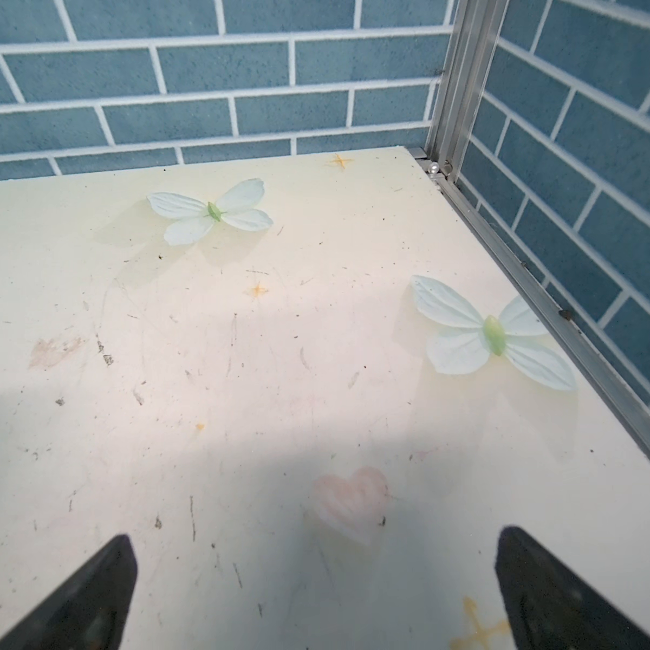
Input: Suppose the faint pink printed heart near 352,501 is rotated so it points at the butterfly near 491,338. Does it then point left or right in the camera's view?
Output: Right.
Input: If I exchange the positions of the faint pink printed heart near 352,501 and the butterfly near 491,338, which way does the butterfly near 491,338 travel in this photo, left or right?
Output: Left.
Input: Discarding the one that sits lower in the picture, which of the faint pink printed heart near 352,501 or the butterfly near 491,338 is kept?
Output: The butterfly.
